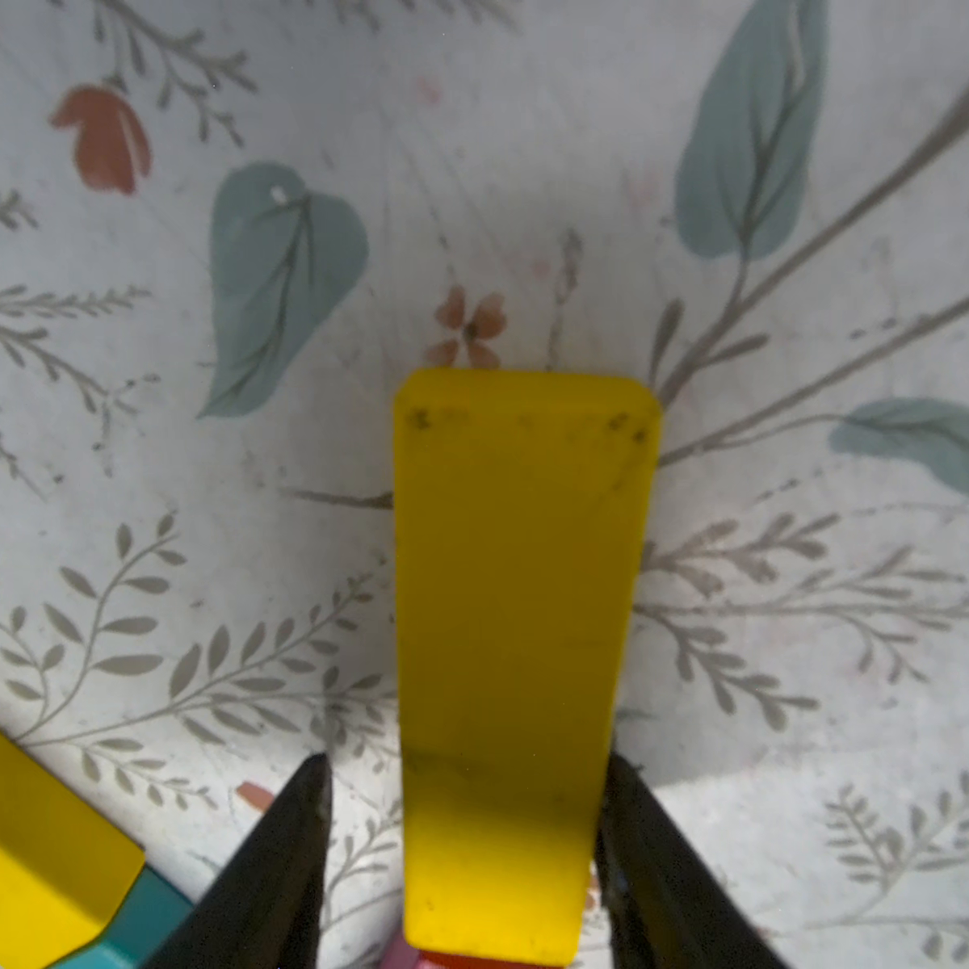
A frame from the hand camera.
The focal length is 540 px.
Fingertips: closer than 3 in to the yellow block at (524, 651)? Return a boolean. True
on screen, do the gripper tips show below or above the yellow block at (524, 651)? Below
